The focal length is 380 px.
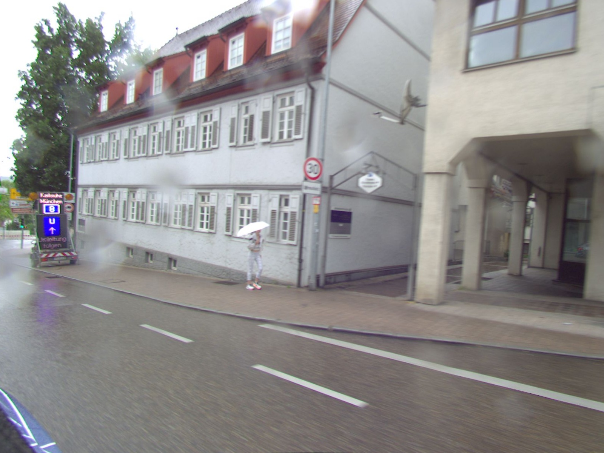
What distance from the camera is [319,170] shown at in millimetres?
9661

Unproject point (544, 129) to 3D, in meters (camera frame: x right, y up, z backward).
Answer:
(4.39, 1.71, -6.65)

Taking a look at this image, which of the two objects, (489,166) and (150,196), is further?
(150,196)

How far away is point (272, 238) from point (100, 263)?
1318 centimetres

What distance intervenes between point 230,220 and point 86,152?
48.0 feet

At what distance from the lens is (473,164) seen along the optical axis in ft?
32.3

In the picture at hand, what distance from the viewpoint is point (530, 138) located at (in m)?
7.55

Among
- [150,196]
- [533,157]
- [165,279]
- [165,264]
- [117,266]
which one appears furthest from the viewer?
[117,266]

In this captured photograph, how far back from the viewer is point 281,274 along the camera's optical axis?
11004mm

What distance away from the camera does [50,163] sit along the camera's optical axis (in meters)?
26.5

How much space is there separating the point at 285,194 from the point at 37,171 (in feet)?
76.6

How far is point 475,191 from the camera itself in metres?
10.2

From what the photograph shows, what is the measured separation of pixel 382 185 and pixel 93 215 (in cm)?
1821

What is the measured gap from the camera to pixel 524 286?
38.6 ft

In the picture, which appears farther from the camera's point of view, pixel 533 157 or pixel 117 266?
pixel 117 266

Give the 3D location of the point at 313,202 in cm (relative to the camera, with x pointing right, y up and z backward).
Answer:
(31, 62, -981)

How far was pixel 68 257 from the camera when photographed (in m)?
18.6

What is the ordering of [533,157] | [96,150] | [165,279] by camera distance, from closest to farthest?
[533,157], [165,279], [96,150]

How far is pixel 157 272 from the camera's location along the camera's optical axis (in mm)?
15268

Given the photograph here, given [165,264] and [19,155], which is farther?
[19,155]

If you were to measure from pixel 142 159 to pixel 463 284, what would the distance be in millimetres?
14242

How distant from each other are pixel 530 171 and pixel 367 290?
6386mm

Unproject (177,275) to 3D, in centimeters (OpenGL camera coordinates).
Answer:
(-465, -181, -1437)
